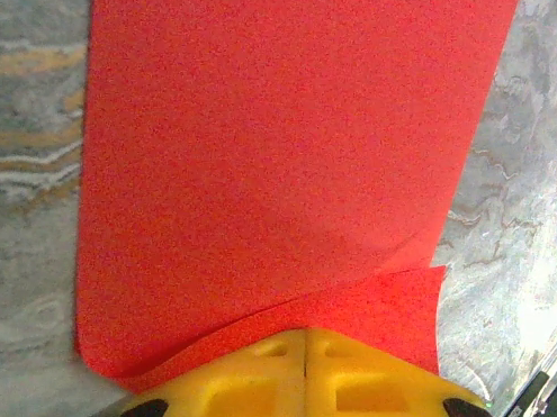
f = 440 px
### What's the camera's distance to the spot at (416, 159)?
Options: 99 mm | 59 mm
99 mm

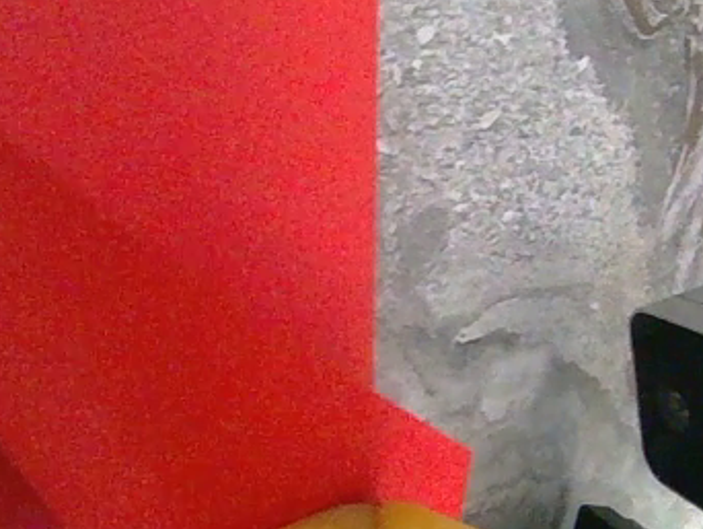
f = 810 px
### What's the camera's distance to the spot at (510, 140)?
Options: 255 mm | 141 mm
141 mm

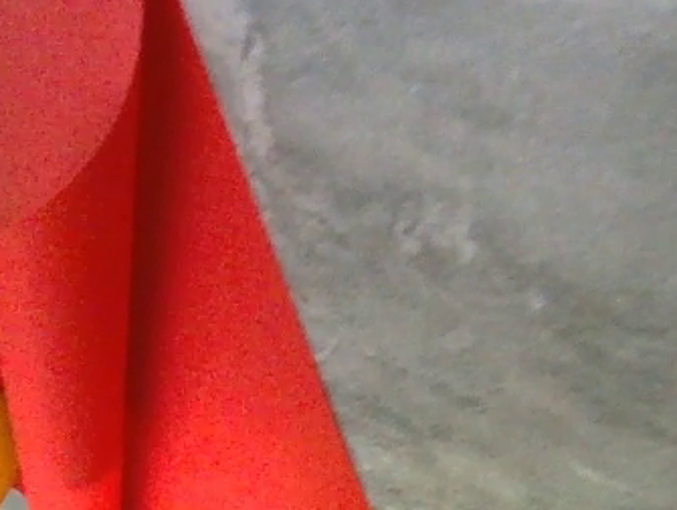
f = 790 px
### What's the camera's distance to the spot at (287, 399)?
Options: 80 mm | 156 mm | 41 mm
80 mm

